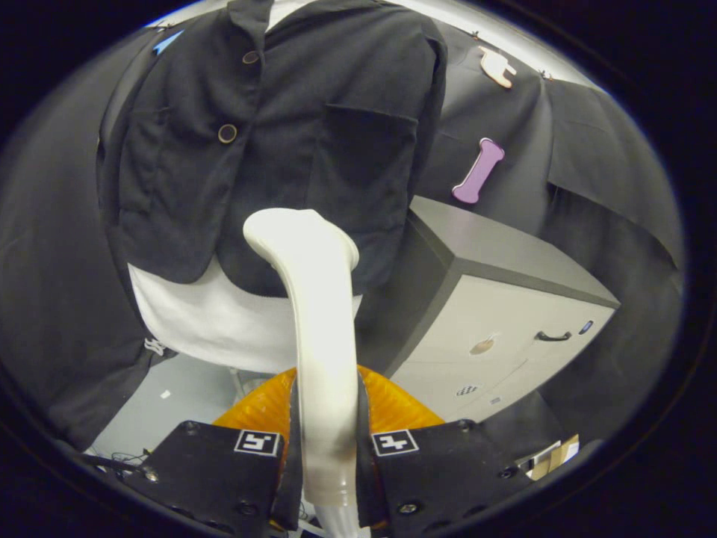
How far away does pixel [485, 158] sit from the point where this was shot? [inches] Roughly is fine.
27 inches, roughly.
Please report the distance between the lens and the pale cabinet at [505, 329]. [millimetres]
It's roughly 251 millimetres from the lens.
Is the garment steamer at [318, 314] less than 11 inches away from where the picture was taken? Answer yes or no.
Yes.
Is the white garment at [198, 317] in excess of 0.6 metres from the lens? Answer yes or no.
No.
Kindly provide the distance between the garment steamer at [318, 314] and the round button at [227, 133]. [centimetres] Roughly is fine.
It comes to 21 centimetres.
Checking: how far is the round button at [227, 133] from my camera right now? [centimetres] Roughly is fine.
17 centimetres or so.
